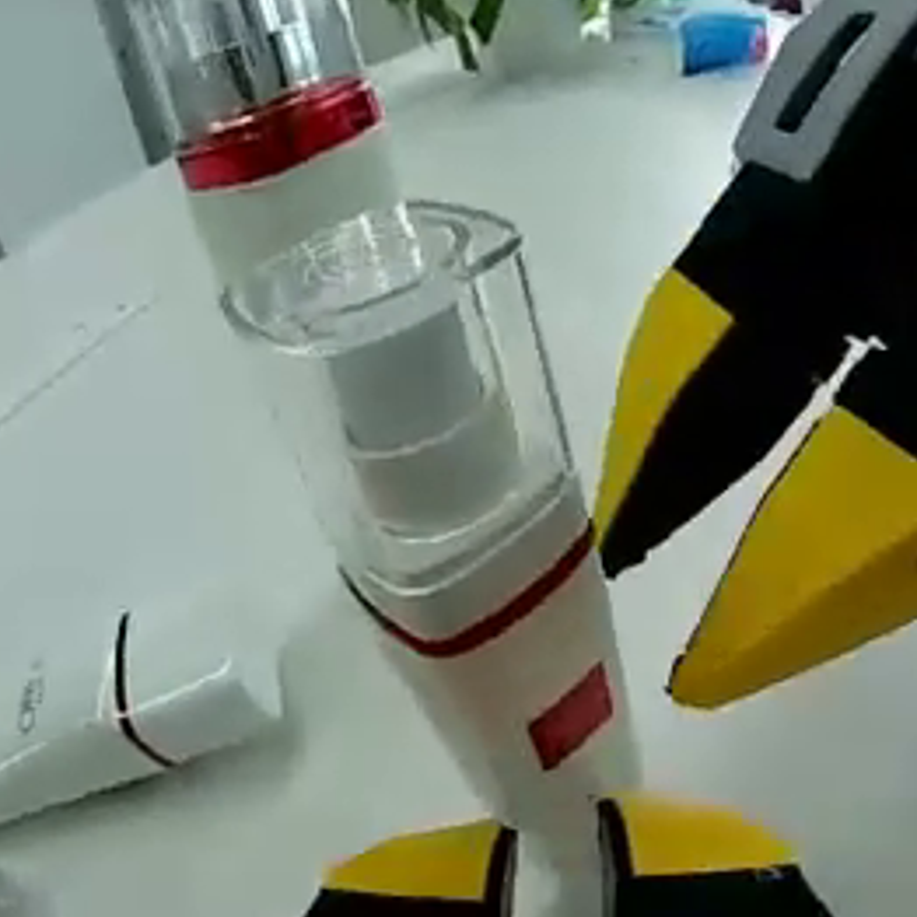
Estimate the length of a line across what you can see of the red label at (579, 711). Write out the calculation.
Physical size ≈ 1.3 cm
Edges: (537, 750), (608, 687)
Size in the image = √((608 − 537)² + (750 − 687)²) = 95 px
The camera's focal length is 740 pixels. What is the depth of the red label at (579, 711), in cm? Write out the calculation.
Distance from the camera = focal length × physical size ÷ size in the image = 740 × 1.3 ÷ 95 = 10.1 cm
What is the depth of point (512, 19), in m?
0.76
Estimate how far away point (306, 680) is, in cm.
18.6
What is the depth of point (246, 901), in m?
0.14
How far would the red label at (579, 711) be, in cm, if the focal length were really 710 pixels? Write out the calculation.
Distance from the camera = focal length × physical size ÷ size in the image = 710 × 1.3 ÷ 95 = 9.7 cm
